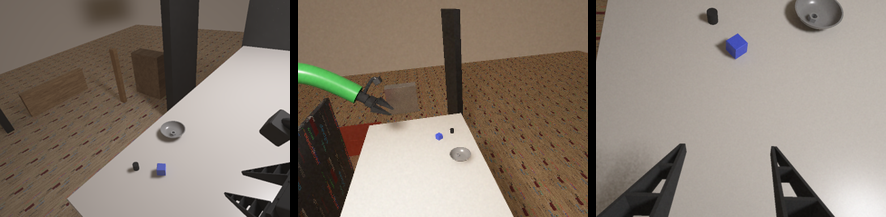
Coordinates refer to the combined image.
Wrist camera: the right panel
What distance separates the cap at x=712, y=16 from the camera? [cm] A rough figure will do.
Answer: 35 cm.
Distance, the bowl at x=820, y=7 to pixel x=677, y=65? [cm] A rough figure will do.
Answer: 28 cm.
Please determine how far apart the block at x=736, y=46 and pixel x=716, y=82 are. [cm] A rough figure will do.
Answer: 6 cm.
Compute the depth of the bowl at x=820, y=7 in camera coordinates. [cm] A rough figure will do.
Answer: 39 cm.
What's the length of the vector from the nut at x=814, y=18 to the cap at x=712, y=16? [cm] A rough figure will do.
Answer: 18 cm.
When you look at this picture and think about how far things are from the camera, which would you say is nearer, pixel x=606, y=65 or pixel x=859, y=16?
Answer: Pixel x=606, y=65.
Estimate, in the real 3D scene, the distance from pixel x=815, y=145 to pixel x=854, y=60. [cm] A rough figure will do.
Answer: 17 cm.
